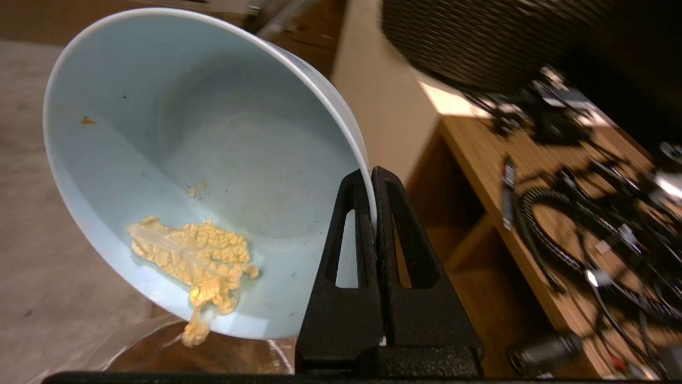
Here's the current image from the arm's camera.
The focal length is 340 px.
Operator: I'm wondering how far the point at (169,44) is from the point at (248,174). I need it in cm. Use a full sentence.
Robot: In the real scene, the point at (248,174) and the point at (169,44) are separated by 7.5 cm, point to point.
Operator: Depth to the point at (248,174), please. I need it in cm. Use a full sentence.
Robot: From the lens, the point at (248,174) is about 18.5 cm away.
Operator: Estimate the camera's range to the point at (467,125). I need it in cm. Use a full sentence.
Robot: In camera coordinates, the point at (467,125) has a depth of 54.9 cm.
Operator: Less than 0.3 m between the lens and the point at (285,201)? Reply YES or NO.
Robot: YES.
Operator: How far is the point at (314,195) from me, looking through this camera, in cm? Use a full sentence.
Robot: Relative to the camera, the point at (314,195) sits at a depth of 17.9 cm.
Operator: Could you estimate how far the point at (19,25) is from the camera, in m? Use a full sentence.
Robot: The z-distance from the camera to the point at (19,25) is 1.218 m.
